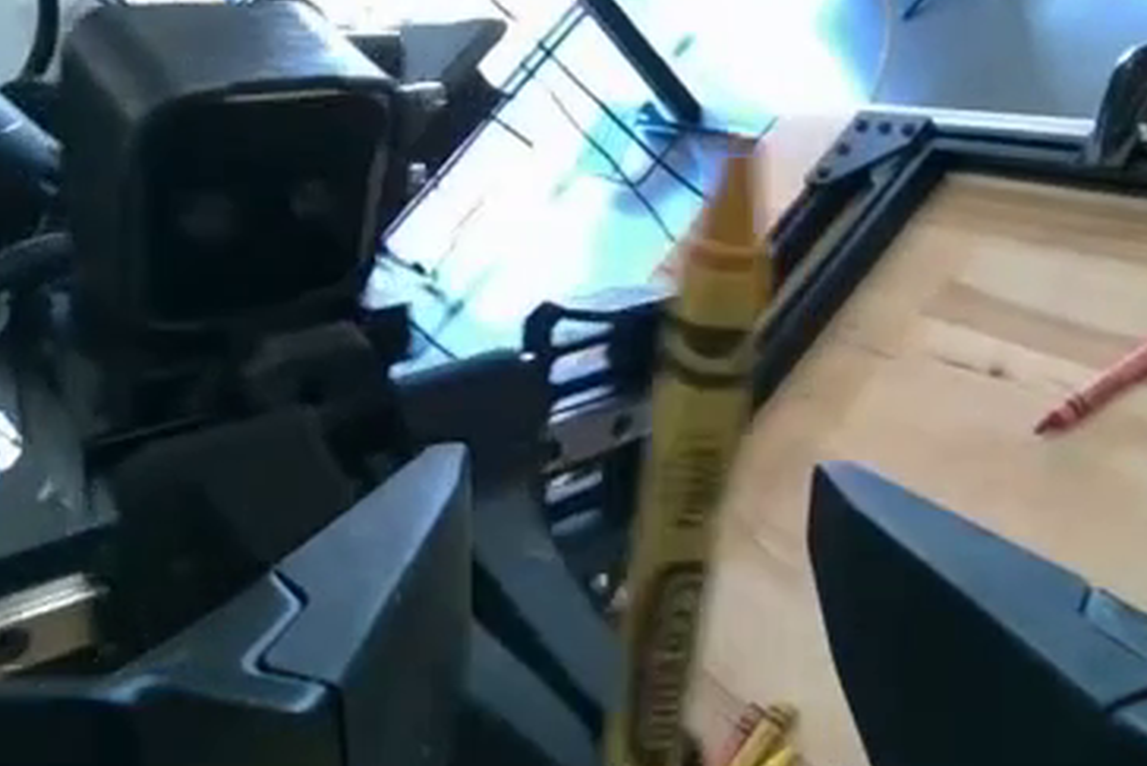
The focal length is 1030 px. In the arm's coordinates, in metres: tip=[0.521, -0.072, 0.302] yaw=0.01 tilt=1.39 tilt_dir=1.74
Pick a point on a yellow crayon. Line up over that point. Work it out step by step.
Yellow crayon: at (685, 449)
Going straight down, the gripper lands at: (668, 495)
Offset right in the picture ≈ 0.007 m
Offset up in the picture ≈ -0.004 m
Picture right, in the arm's axes = (cos(yaw), sin(yaw)) = (cos(0.01), sin(0.01)) = (1.000, 0.010)
Picture up, in the arm's axes = (-sin(yaw), cos(yaw)) = (-0.010, 1.000)
Move = offset right × picture right + offset up × picture up = 0.007 × (1.000, 0.010) + (-0.004) × (-0.010, 1.000) = (0.007, -0.004) m
Target = tip + move = (0.521, -0.072) + (0.007, -0.004) = (0.528, -0.076) m
Length of the move = √(0.007² + (-0.004)²) = 0.008 m
Lined up already (within 0.02 m)? 0.008 < 0.02, so yes
